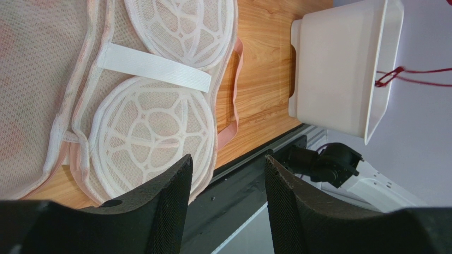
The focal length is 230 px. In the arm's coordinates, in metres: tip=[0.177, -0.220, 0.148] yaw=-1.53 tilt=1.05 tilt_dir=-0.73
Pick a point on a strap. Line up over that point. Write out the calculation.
Strap: at (124, 60)
Spot straight below the gripper: (125, 129)
Error right in the image ≈ -0.004 m
Error up in the image ≈ 0.067 m
Image right, in the arm's axes = (cos(yaw), sin(yaw)) = (cos(-1.53), sin(-1.53)) = (0.041, -0.999)
Image up, in the arm's axes = (-sin(yaw), cos(yaw)) = (0.999, 0.041)
Move = error right × image right + error up × image up = -0.004 × (0.041, -0.999) + 0.067 × (0.999, 0.041) = (0.067, 0.007) m
Target = tip + move = (0.177, -0.220) + (0.067, 0.007) = (0.244, -0.213) m
Distance to move = √(0.067² + 0.007²) = 0.067 m
Lined up to begin with (within 0.02 m)? 0.067 ≥ 0.02, so no
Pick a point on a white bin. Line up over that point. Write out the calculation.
White bin: at (346, 36)
Spot straight below the gripper: (125, 129)
Error right in the image ≈ 0.354 m
Error up in the image ≈ 0.130 m
Image right, in the arm's axes = (cos(yaw), sin(yaw)) = (cos(-1.53), sin(-1.53)) = (0.041, -0.999)
Image up, in the arm's axes = (-sin(yaw), cos(yaw)) = (0.999, 0.041)
Move = error right × image right + error up × image up = 0.354 × (0.041, -0.999) + 0.130 × (0.999, 0.041) = (0.144, -0.348) m
Target = tip + move = (0.177, -0.220) + (0.144, -0.348) = (0.321, -0.568) m
Distance to move = √(0.144² + (-0.348)²) = 0.377 m
Lined up to begin with (within 0.02 m)? 0.377 ≥ 0.02, so no
